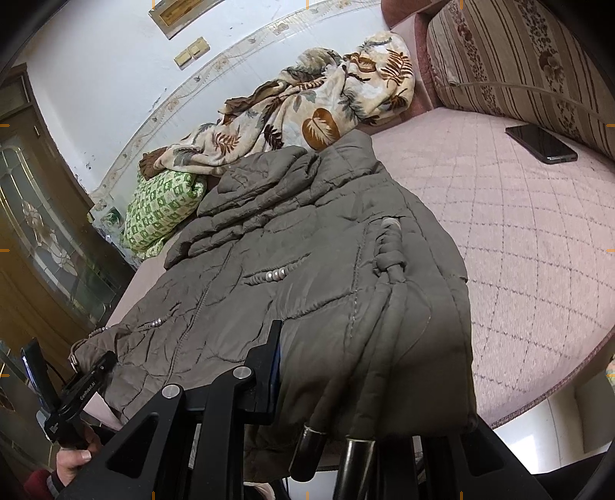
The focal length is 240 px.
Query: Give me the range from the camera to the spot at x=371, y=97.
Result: Approximately 535 mm.
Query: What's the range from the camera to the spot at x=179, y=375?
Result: Approximately 202 mm.
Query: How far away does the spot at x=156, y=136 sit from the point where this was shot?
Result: Approximately 898 mm.
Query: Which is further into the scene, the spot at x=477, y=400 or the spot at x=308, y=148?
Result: The spot at x=308, y=148.
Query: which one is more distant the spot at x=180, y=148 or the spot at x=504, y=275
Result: The spot at x=180, y=148.
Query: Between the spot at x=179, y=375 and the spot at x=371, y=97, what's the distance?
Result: Approximately 758 mm.
